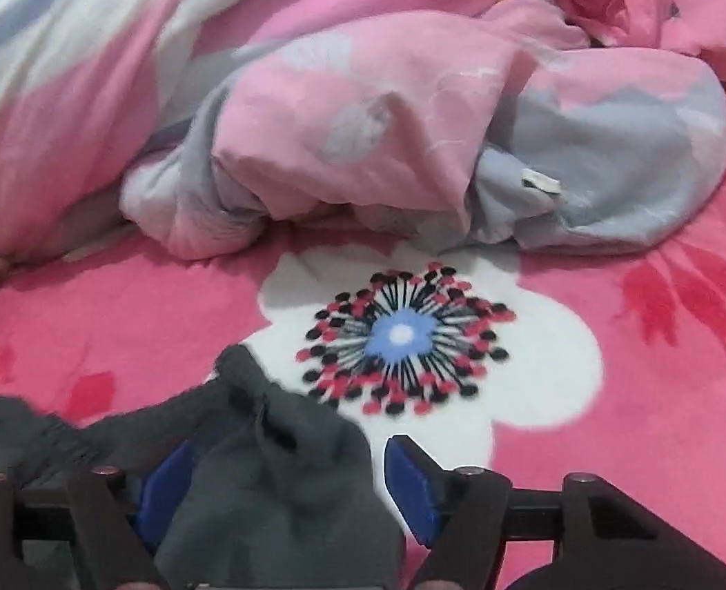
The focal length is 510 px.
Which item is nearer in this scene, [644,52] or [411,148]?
[411,148]

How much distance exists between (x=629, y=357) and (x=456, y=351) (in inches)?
4.01

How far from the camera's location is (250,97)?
29.0cm

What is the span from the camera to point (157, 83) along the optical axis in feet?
1.297

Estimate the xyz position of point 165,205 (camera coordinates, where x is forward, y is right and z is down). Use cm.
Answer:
(40.4, -16.3, -7.7)

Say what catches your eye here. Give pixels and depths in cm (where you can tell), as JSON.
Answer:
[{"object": "dark grey garment", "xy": [280, 472]}, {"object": "pink bedspread", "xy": [673, 403], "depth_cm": 23.0}]

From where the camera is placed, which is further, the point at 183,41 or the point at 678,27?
the point at 678,27

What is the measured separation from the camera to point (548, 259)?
33.9 centimetres

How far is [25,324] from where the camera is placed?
42.9 cm

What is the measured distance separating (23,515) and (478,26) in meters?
0.377

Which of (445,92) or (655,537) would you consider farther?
(445,92)

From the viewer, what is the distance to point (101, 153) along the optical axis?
0.418 m

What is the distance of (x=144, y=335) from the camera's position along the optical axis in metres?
0.369

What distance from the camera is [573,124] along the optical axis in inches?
12.73

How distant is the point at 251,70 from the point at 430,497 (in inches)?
11.49

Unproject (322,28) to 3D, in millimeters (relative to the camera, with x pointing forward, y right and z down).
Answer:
(418, -29, -239)

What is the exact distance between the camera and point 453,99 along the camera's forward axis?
299mm

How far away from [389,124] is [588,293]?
6.34 inches
